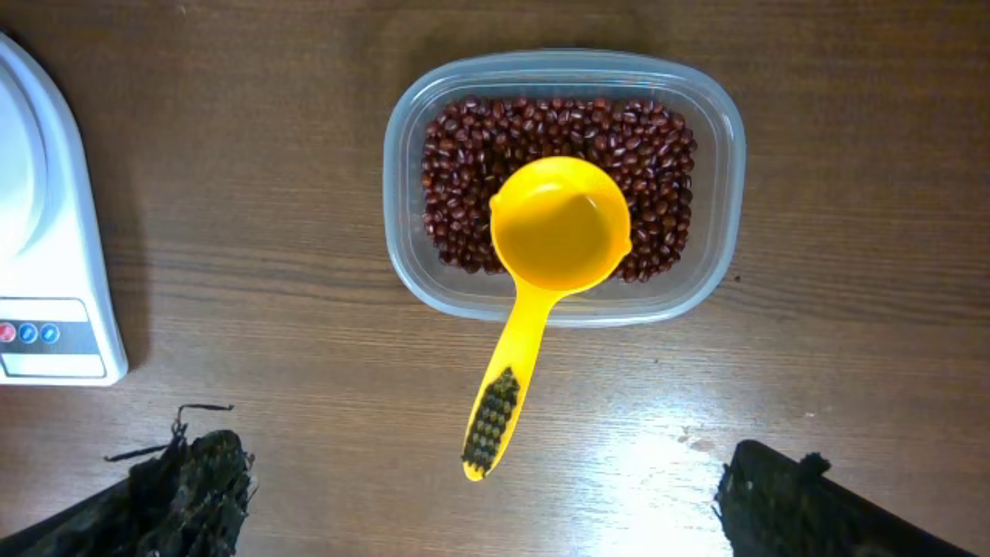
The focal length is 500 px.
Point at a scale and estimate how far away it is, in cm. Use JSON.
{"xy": [59, 334], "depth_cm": 31.0}
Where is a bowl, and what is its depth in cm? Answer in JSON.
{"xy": [579, 75], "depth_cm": 21.8}
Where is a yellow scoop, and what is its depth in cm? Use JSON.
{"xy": [559, 203], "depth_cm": 24.2}
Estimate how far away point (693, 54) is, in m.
0.279
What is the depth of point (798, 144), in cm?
28.8
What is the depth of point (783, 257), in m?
0.302
